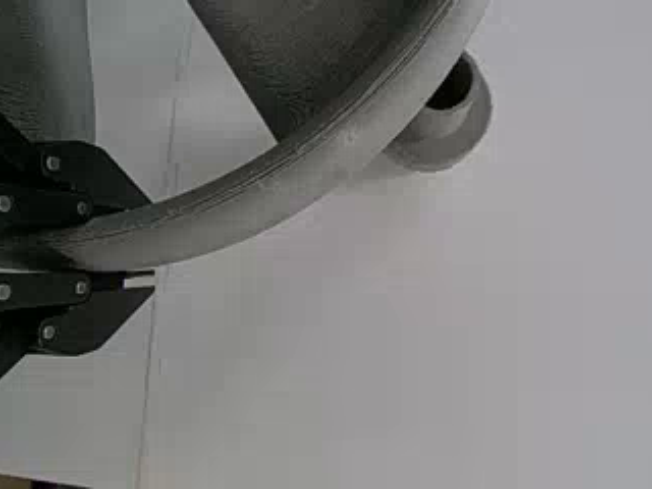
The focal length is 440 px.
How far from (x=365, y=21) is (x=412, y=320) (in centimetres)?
23.5

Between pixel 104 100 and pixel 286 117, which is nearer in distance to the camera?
pixel 286 117

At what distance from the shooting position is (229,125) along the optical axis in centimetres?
34.7

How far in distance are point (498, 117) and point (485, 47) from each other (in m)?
0.05

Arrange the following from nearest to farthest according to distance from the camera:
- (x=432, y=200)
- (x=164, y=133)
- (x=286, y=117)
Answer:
1. (x=286, y=117)
2. (x=432, y=200)
3. (x=164, y=133)

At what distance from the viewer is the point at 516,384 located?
12.46 inches

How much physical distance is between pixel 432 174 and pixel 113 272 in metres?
0.25

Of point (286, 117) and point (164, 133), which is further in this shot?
point (164, 133)

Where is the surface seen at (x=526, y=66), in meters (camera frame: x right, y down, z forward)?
(0.148, -0.132, 0.321)

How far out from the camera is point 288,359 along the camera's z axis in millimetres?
337

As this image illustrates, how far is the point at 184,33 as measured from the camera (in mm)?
353

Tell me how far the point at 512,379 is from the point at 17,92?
0.33m

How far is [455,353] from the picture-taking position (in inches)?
12.69

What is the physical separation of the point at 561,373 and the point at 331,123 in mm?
294

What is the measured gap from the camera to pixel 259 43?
137 mm

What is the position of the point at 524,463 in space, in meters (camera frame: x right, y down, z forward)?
(0.145, 0.160, 0.314)

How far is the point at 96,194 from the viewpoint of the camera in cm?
11.9

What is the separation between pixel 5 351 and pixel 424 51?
12.1cm

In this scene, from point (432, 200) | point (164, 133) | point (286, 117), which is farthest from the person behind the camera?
point (164, 133)

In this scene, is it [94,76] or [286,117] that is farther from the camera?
[94,76]

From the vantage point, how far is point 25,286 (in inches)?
3.78

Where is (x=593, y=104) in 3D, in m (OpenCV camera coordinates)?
(0.195, -0.102, 0.315)

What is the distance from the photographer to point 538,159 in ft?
1.05
